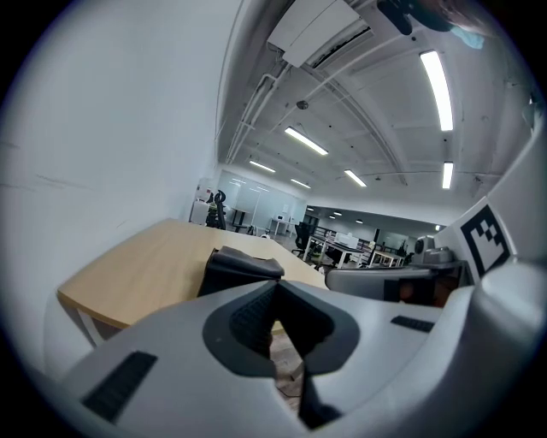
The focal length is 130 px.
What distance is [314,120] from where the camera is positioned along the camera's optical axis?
277.7 cm

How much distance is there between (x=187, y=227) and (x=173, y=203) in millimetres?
423

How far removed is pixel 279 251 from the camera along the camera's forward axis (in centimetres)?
100.3

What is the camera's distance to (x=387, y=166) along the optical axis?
10.799ft

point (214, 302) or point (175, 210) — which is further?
point (175, 210)

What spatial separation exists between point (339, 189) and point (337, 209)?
2.919ft

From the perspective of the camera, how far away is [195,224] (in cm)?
110.5

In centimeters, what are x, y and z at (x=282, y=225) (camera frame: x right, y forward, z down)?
(34.2, 528.2, 25.7)

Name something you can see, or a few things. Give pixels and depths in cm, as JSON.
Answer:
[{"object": "box", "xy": [239, 272], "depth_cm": 41.1}]

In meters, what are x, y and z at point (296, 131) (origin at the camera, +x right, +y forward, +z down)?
(0.480, 2.479, -1.923)

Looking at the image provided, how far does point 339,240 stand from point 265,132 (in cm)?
395.9

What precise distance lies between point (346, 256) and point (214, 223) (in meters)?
3.143

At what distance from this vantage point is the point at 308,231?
3502 mm

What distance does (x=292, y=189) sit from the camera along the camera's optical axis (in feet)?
17.897

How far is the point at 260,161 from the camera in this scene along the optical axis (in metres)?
5.158

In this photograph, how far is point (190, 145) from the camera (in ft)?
3.359

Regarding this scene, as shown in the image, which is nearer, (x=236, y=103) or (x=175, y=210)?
(x=175, y=210)

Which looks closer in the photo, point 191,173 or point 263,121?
point 191,173
